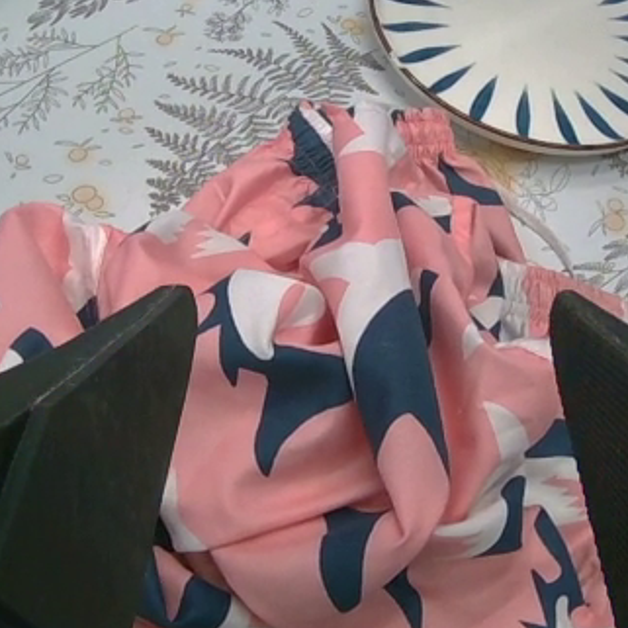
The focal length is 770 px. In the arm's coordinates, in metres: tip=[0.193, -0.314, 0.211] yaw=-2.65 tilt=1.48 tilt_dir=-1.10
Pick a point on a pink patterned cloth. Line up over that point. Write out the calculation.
Pink patterned cloth: at (374, 333)
Where the gripper would land: (312, 462)
Offset right in the picture ≈ 0.015 m
Offset up in the picture ≈ 0.034 m
Picture right, in the arm's axes = (cos(yaw), sin(yaw)) = (cos(-2.65), sin(-2.65)) = (-0.882, -0.472)
Picture up, in the arm's axes = (-sin(yaw), cos(yaw)) = (0.472, -0.882)
Move = offset right × picture right + offset up × picture up = 0.015 × (-0.882, -0.472) + 0.034 × (0.472, -0.882) = (0.003, -0.037) m
Target = tip + move = (0.193, -0.314) + (0.003, -0.037) = (0.196, -0.351) m
Distance to move = √(0.003² + (-0.037)²) = 0.037 m
Lined up to begin with (within 0.02 m)? 0.037 ≥ 0.02, so no
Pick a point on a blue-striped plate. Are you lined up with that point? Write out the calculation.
Blue-striped plate: at (527, 16)
Where the gripper would land: (312, 462)
Offset right in the picture ≈ 0.123 m
Offset up in the picture ≈ 0.295 m
Picture right, in the arm's axes = (cos(yaw), sin(yaw)) = (cos(-2.65), sin(-2.65)) = (-0.882, -0.472)
Picture up, in the arm's axes = (-sin(yaw), cos(yaw)) = (0.472, -0.882)
Move = offset right × picture right + offset up × picture up = 0.123 × (-0.882, -0.472) + 0.295 × (0.472, -0.882) = (0.031, -0.318) m
Target = tip + move = (0.193, -0.314) + (0.031, -0.318) = (0.224, -0.632) m
Distance to move = √(0.031² + (-0.318)²) = 0.320 m
Lined up (within 0.02 m)? 0.320 ≥ 0.02, so no
